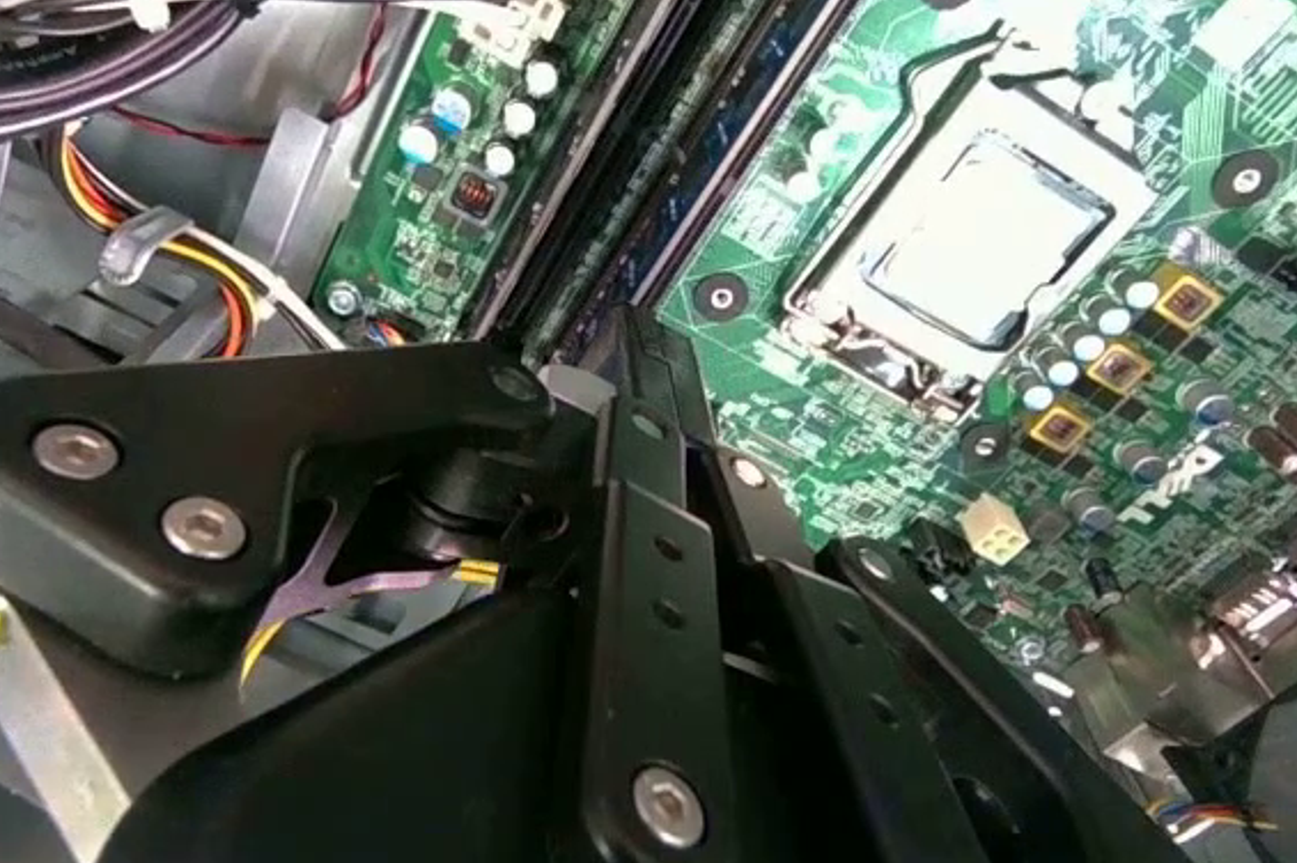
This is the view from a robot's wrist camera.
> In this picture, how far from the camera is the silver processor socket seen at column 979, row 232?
18.4 cm
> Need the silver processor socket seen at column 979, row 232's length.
7.3 cm
